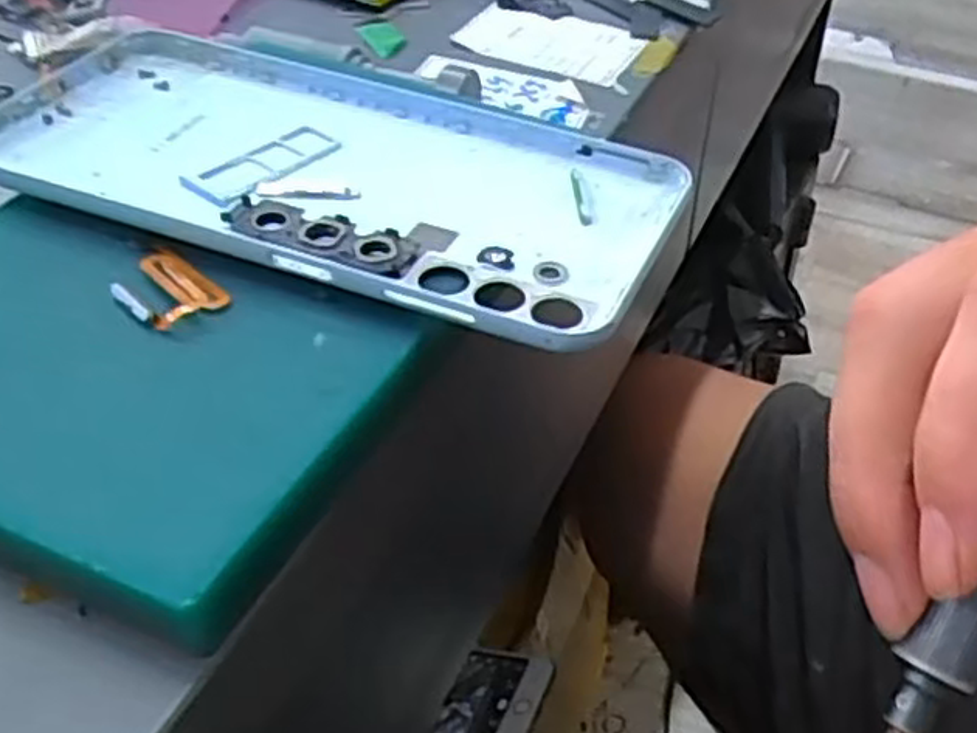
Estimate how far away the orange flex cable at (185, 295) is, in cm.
21.3
